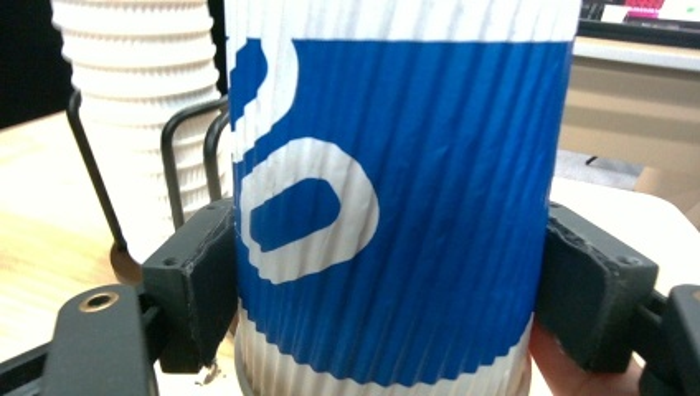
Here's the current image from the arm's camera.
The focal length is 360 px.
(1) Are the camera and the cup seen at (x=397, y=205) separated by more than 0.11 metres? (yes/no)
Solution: no
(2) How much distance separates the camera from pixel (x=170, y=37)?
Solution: 0.183 metres
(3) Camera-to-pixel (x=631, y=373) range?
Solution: 0.068 metres
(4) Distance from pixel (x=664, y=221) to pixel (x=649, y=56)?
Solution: 1.142 metres
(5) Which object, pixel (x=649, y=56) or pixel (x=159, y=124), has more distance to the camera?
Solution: pixel (x=649, y=56)
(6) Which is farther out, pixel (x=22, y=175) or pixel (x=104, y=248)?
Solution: pixel (x=22, y=175)
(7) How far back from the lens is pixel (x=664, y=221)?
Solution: 0.387 metres
